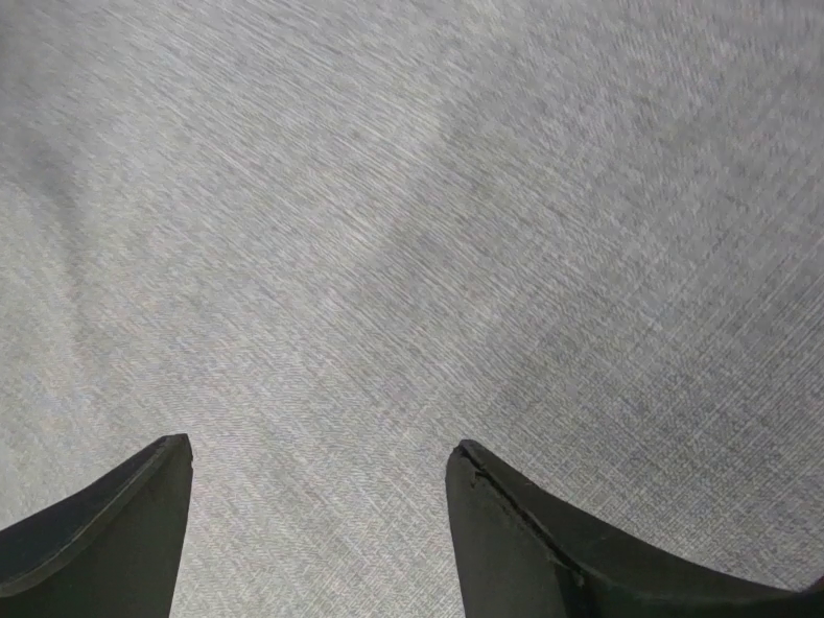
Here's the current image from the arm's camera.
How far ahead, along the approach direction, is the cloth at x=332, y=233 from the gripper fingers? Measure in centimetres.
10.0 cm

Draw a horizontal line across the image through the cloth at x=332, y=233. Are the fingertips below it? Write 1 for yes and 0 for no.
1

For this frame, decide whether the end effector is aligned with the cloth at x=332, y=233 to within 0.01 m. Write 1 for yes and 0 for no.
0

